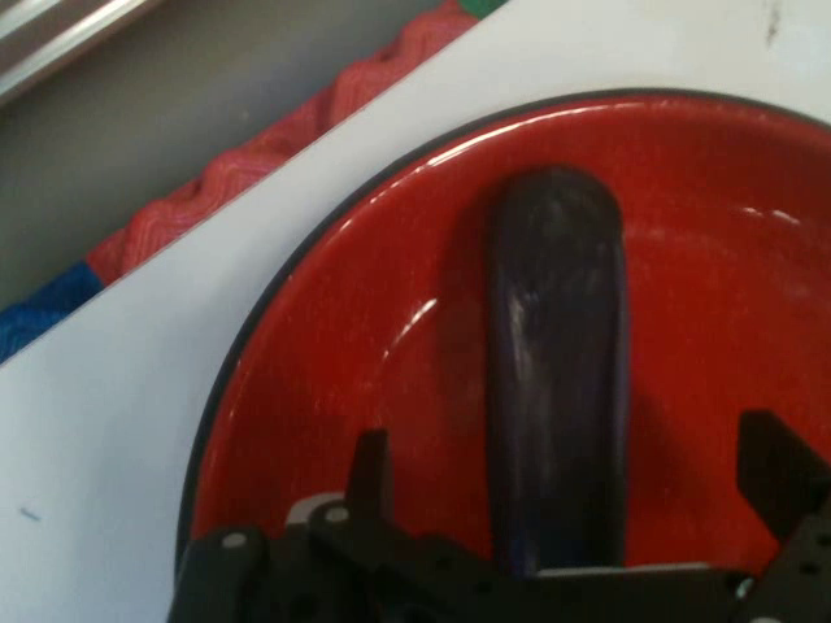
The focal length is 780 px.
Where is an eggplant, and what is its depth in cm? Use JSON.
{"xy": [557, 377], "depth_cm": 21.0}
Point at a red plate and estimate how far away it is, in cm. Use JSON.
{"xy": [325, 349], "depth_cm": 22.8}
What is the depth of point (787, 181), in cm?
23.5
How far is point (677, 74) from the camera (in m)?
0.257
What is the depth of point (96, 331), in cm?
23.8
